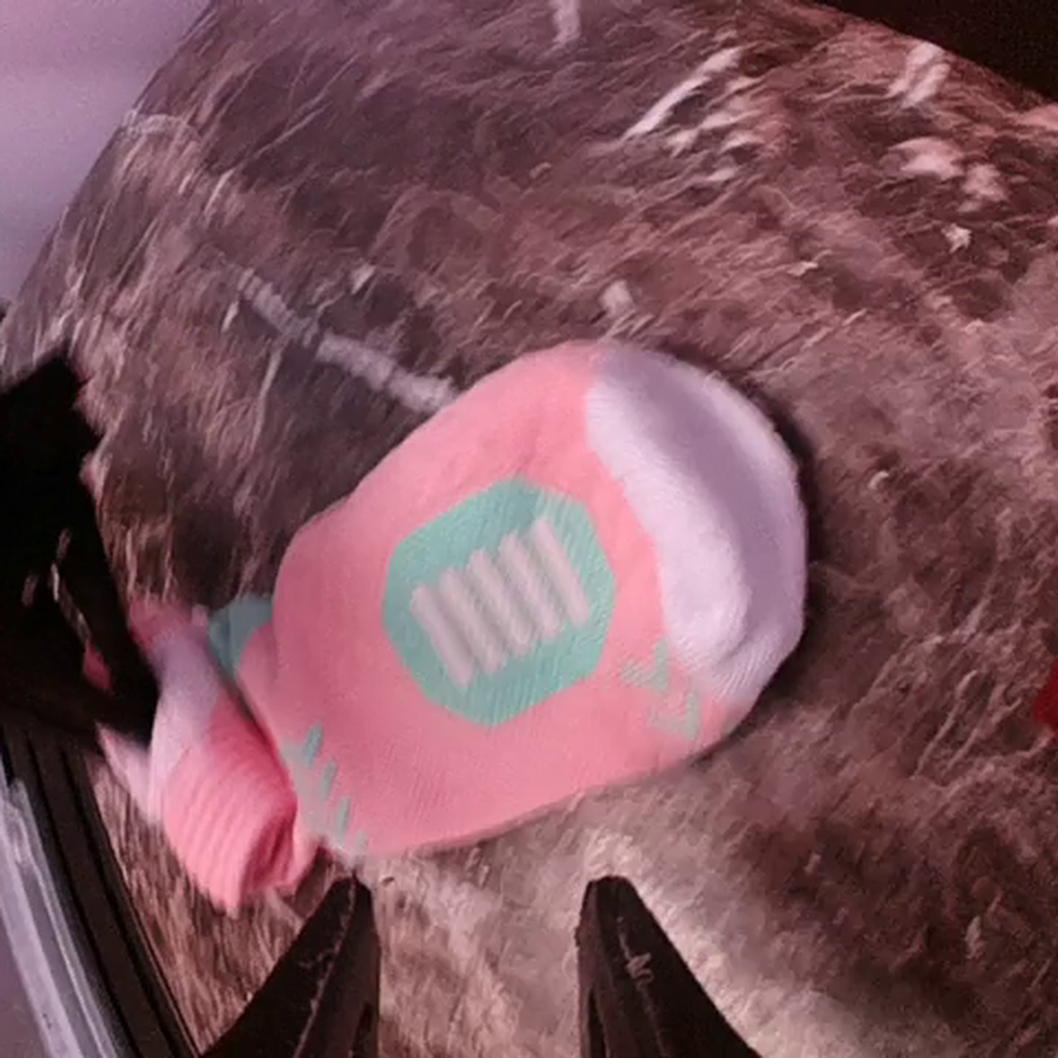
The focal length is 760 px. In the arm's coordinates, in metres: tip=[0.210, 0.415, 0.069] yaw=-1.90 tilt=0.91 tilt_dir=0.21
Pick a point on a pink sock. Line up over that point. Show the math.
Pink sock: at (552, 600)
Going straight down, the gripper lands at: (644, 858)
Error right in the image ≈ -0.010 m
Error up in the image ≈ 0.051 m
Image right, in the arm's axes = (cos(yaw), sin(yaw)) = (cos(-1.90), sin(-1.90)) = (-0.323, -0.946)
Image up, in the arm's axes = (-sin(yaw), cos(yaw)) = (0.946, -0.323)
Move = error right × image right + error up × image up = -0.010 × (-0.323, -0.946) + 0.051 × (0.946, -0.323) = (0.051, -0.007) m
New position = tip + move = (0.210, 0.415) + (0.051, -0.007) = (0.261, 0.408) m
Length of the move = √(0.051² + (-0.007)²) = 0.051 m
Lined up to begin with (within 0.02 m)? 0.051 ≥ 0.02, so no
